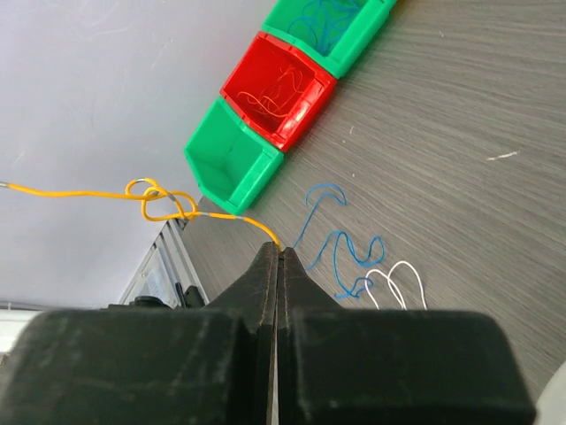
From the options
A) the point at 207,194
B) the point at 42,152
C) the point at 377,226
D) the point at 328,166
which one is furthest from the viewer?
the point at 42,152

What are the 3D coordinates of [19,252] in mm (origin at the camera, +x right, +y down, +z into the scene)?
(-499, 76, 645)

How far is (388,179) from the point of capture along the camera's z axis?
1.252 feet

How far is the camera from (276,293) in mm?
93

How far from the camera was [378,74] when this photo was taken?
1.454ft

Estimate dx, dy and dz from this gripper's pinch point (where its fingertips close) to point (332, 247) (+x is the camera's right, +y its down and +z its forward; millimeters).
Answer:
(59, 23, 258)

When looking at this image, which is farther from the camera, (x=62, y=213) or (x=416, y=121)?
(x=62, y=213)

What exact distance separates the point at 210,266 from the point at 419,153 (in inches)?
14.61

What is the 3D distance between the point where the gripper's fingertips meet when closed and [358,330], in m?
0.117

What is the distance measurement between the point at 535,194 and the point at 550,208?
1.6 cm

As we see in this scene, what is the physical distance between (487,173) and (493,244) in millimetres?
66

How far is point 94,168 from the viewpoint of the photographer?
62.8cm

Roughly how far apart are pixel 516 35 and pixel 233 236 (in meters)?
0.434

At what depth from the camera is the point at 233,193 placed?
0.515 meters

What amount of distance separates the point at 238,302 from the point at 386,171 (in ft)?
1.093

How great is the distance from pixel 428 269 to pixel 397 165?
0.121 m

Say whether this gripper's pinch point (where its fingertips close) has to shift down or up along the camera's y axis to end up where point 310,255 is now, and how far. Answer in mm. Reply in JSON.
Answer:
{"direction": "down", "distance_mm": 35}

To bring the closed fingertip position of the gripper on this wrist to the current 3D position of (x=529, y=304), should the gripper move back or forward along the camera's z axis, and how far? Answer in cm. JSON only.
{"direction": "forward", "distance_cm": 10.7}

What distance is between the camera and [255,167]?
49.8 centimetres

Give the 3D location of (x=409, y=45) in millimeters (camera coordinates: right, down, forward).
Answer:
(154, -204, 421)

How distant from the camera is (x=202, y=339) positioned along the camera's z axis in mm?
33

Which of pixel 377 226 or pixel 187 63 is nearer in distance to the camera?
pixel 377 226

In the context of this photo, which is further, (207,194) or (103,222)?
(103,222)

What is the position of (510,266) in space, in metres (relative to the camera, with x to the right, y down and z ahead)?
(0.180, 0.043, 0.272)

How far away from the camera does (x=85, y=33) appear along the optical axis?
1.711ft

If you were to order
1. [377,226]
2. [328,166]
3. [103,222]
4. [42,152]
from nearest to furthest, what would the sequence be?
[377,226] → [328,166] → [42,152] → [103,222]

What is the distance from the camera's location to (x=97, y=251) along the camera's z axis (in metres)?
0.716
